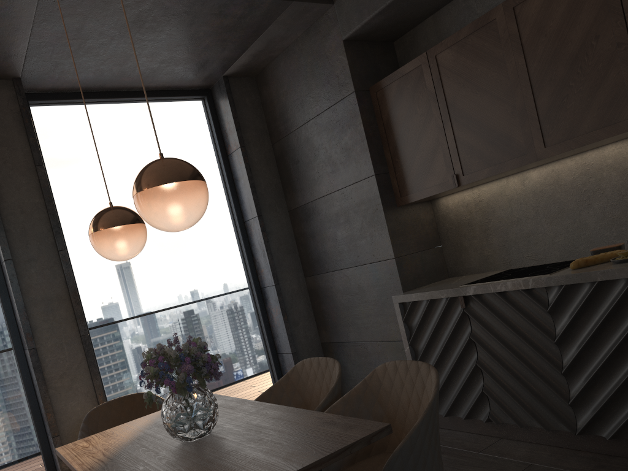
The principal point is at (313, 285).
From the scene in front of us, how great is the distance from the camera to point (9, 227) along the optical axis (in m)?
3.58

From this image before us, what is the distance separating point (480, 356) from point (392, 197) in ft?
4.22

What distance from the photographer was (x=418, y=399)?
2.11 meters

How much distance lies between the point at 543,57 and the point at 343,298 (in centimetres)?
227

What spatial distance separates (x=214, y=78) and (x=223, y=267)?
1.59m

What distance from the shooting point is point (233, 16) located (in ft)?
11.7

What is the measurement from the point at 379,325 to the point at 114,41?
2670mm

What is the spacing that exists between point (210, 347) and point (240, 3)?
8.49 ft

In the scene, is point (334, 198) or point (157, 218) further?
point (334, 198)

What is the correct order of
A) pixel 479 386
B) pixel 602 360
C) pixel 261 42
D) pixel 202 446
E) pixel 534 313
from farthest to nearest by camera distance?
pixel 261 42
pixel 479 386
pixel 534 313
pixel 602 360
pixel 202 446

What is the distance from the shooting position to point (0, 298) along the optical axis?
371 centimetres

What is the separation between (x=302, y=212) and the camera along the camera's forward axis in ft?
15.1

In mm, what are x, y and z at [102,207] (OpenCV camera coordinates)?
(-1633, -598, 4175)

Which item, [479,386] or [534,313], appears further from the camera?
[479,386]

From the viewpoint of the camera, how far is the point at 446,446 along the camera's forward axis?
3372 millimetres

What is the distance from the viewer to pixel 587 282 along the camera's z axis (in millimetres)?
2642

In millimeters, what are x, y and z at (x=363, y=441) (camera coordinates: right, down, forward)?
(147, 464, 1610)

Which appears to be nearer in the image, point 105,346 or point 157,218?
point 157,218

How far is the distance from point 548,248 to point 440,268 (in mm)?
856

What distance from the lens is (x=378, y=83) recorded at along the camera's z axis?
3.75 meters

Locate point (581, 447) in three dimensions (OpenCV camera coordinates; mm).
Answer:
(1417, 859, 2868)

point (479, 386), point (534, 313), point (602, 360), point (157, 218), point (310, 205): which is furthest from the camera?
point (310, 205)

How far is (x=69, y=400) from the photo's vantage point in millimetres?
3671
